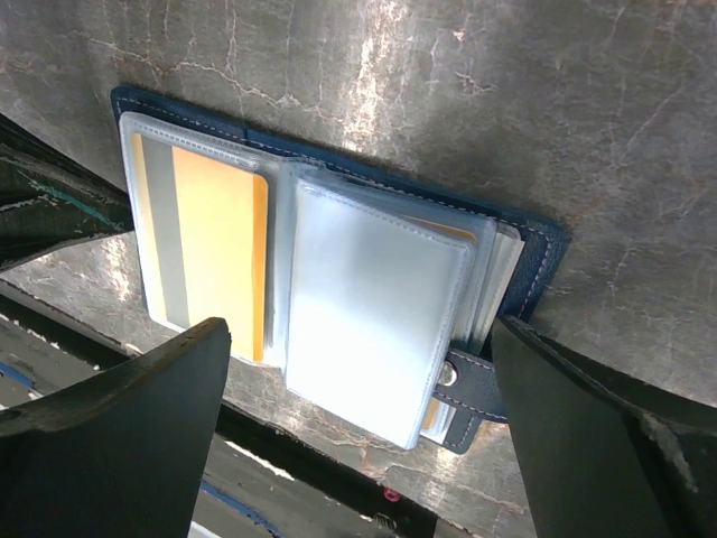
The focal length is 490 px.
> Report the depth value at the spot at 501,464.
about 7.4 in
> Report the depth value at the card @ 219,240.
about 6.7 in
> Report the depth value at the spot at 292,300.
about 6.7 in
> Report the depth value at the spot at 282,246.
about 6.4 in
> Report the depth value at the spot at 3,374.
about 13.6 in
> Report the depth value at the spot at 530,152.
about 5.0 in
